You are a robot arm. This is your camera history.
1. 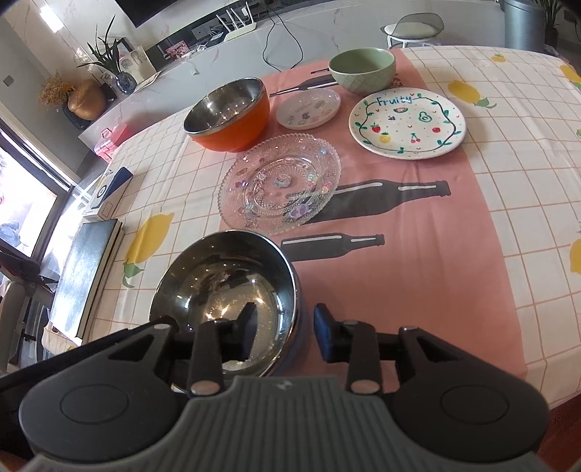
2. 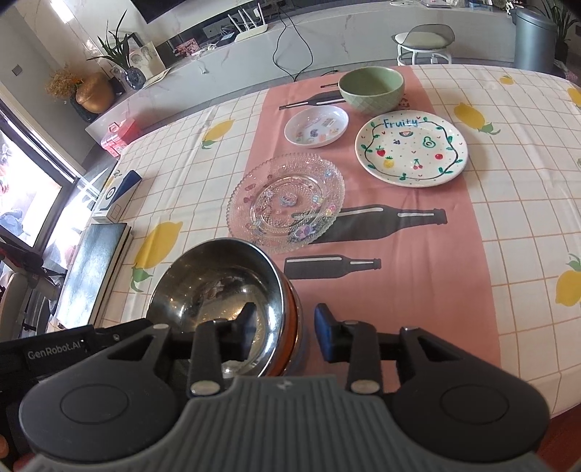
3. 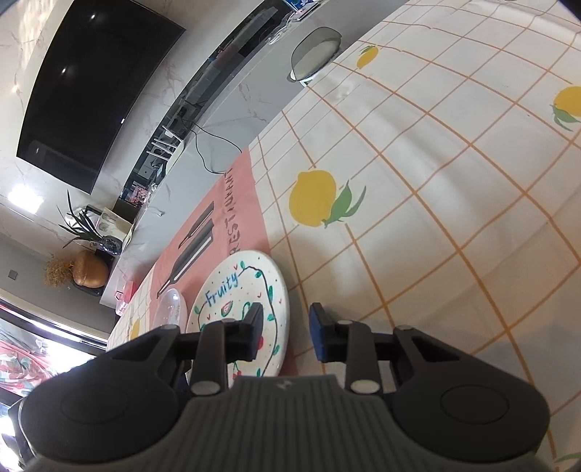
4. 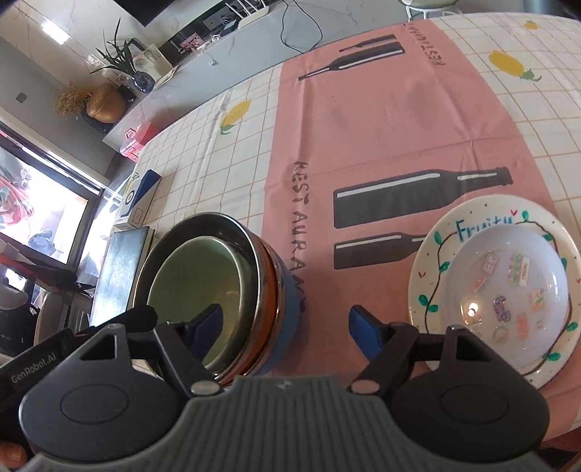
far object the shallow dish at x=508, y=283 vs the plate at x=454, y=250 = plate
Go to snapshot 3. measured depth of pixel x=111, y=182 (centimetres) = 152.5
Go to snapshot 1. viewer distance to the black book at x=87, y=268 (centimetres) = 35.3
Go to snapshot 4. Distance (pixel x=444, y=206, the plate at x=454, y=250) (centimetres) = 4.6
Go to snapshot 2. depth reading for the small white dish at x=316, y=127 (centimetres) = 37.7
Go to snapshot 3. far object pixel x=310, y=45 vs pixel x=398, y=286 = pixel x=310, y=45
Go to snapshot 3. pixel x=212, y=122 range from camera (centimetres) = 119.3
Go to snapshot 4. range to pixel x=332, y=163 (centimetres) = 27.5
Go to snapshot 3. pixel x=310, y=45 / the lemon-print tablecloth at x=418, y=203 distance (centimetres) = 97.5
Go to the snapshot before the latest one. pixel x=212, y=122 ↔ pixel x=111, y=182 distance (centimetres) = 90.0
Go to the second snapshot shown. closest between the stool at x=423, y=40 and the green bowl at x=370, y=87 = green bowl
